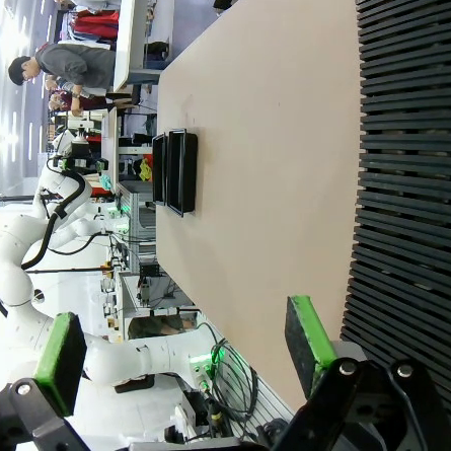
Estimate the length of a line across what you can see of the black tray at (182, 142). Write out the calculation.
Real size ≈ 19.5 cm
Opposite edges: (179, 215), (182, 129)
Apparent size = sqrt((182 - 179)^2 + (215 - 129)^2) = 86 px
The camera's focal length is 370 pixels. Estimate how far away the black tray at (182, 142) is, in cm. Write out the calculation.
Distance = focal length * real size / apparent size = 370 * 19.5 / 86 = 83.9 cm
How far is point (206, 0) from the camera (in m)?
3.308
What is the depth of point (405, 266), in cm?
24.9
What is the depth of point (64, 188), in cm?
106.4
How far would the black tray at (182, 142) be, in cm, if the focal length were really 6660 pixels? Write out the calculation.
Distance = focal length * real size / apparent size = 6660 * 19.5 / 86 = 1510.1 cm
